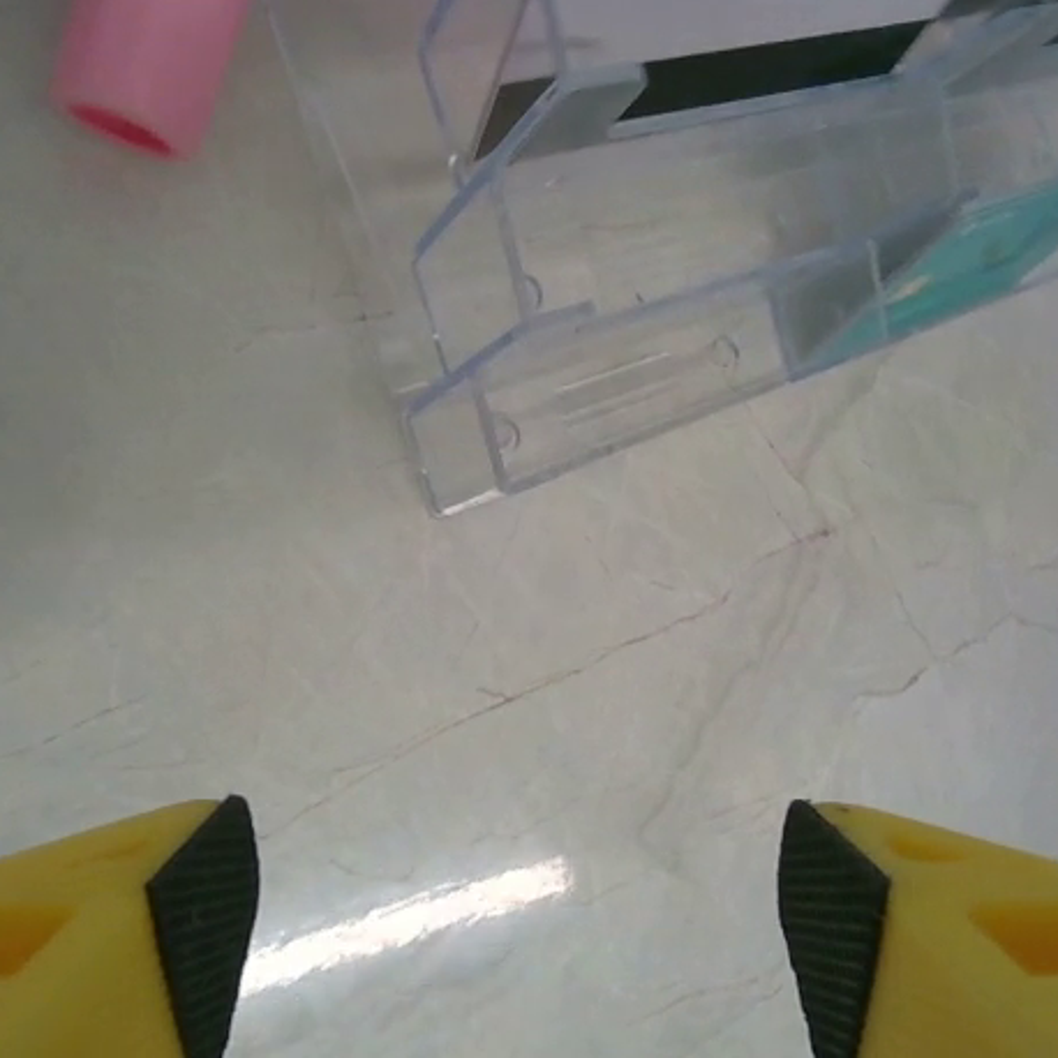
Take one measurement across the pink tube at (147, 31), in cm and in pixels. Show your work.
True span ≈ 2.3 cm
Endpoints: (72, 6), (228, 58)
Span in the image = √((228 − 72)² + (58 − 6)²) = 164 px
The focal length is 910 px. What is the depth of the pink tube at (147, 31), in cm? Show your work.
Depth = focal length × true span / span in the image = 910 × 2.3 / 164 = 12.8 cm
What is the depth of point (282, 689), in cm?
16.4
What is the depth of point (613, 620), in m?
0.199
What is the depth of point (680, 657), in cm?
20.8
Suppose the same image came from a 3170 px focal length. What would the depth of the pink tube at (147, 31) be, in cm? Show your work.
Depth = focal length × true span / span in the image = 3170 × 2.3 / 164 = 44.5 cm
